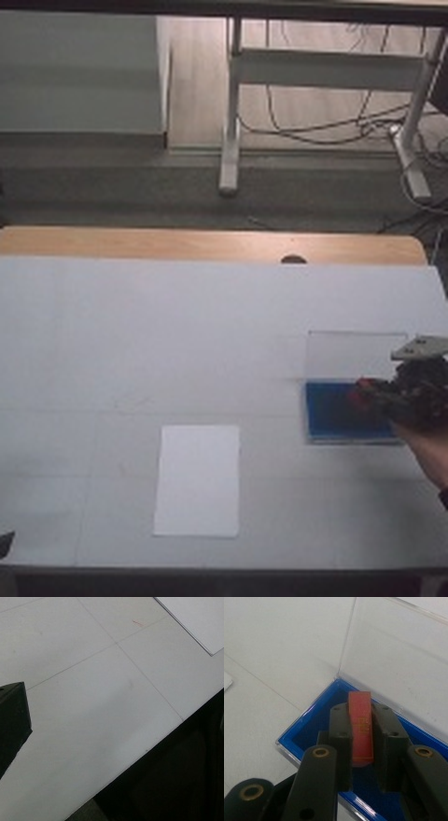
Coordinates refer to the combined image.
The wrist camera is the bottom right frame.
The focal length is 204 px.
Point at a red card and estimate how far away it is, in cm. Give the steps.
Position in the image: (360, 725)
Endpoints: (359, 691), (361, 765)
Apparent span = sqrt((361 - 359)^2 + (765 - 691)^2) = 74 px
Real span: about 3.7 cm
Depth = focal length * real span / apparent span = 204 * 3.7 / 74 = 10.2 cm
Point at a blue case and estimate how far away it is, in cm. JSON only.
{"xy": [307, 730], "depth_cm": 17.6}
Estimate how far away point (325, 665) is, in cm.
22.7
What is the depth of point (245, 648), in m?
0.246
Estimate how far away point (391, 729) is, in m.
0.079
